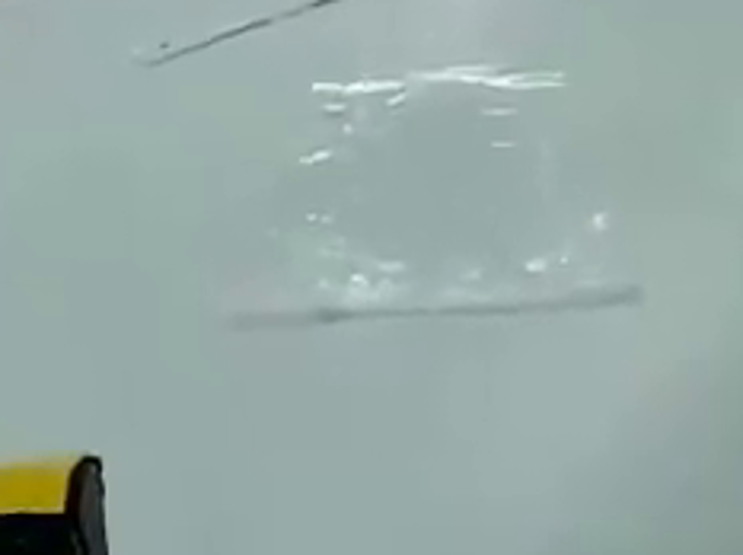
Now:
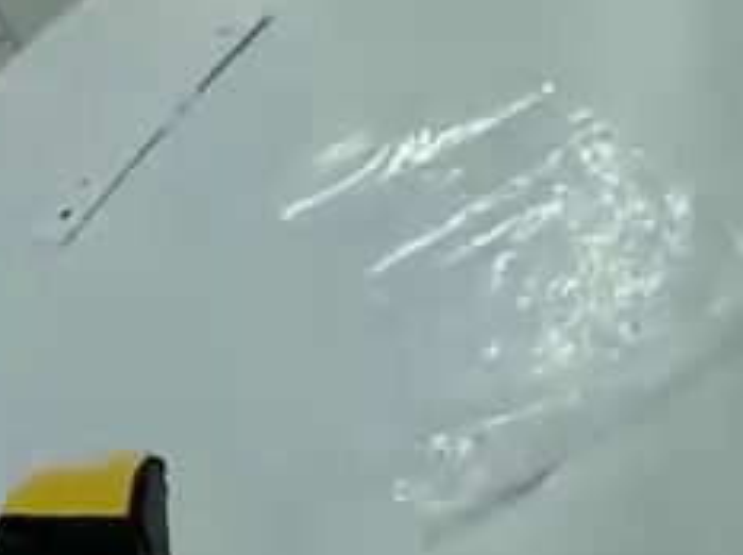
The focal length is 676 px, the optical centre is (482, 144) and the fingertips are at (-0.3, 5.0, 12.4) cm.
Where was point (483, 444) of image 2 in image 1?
[316, 289]
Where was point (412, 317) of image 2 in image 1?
[323, 201]
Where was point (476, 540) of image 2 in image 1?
[273, 339]
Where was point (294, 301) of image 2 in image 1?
[269, 159]
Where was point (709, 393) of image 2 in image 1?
[524, 327]
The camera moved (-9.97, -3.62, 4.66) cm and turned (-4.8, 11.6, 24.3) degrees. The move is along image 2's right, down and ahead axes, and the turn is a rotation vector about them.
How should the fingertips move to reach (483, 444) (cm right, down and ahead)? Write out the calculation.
In image 1: (316, 289)
Lens distortion: large, but it has little effect on this depth
Without the rotation = (316, 289) rotated by (4.8, -11.6, -24.3) degrees = (239, 326)
Shift in x = 239 - 483 = -244 px
Pixels from centre = 239 - 482 = -243 px
Depth = (focal length * move right - pixels from centre * move ahead) / shift = (676 * (-9.97) - (-243) * 4.66) / (-244) = (-6739.72 - (-1132.38)) / (-244) = -5607.34 / (-244) = 23.0 cm
Right of the camera ≈ 0.0 cm
Down from the camera ≈ 11.0 cm
Offset = (right, down, depth) - fingertips = (0.0, 11.0, 23.0) - (-0.3, 5.0, 12.4) = (0.3, 6.0, 10.6) cm
Would the fingertips close on that exact spot? no
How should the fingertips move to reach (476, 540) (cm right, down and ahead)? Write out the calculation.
In image 1: (273, 339)
Lens distortion: large, but it has little effect on this depth
Without the rotation = (273, 339) rotated by (4.8, -11.6, -24.3) degrees = (219, 393)
Shift in x = 219 - 476 = -257 px
Pixels from centre = 219 - 482 = -263 px
Depth = (focal length * move right - pixels from centre * move ahead) / shift = (676 * (-9.97) - (-263) * 4.66) / (-257) = (-6739.72 - (-1225.58)) / (-257) = -5514.14 / (-257) = 21.5 cm
Right of the camera ≈ -0.2 cm
Down from the camera ≈ 14.4 cm
Offset = (right, down, depth) - fingertips = (-0.2, 14.4, 21.5) - (-0.3, 5.0, 12.4) = (0.1, 9.4, 9.1) cm
Would the fingertips close on that exact spot? no
